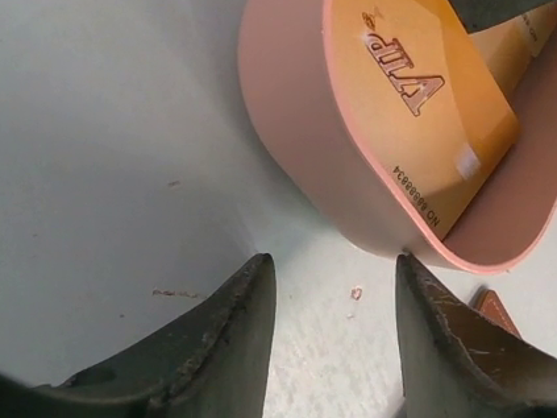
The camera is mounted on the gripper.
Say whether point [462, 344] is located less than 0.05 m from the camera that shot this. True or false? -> false
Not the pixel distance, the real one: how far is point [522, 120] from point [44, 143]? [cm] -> around 14.7 cm
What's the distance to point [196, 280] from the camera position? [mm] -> around 144 mm
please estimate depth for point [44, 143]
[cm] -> around 12.4 cm
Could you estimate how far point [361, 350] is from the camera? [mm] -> around 175 mm
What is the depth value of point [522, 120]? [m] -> around 0.186 m
